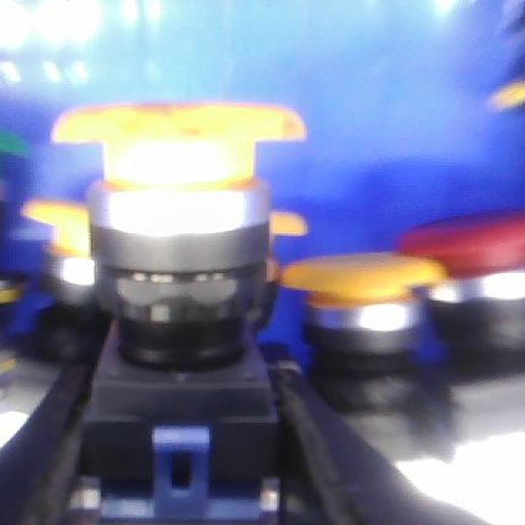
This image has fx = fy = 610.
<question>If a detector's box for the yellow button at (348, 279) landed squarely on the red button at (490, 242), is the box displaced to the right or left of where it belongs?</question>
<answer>right</answer>
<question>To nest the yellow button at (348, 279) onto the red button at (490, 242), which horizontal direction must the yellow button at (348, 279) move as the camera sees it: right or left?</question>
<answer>right</answer>
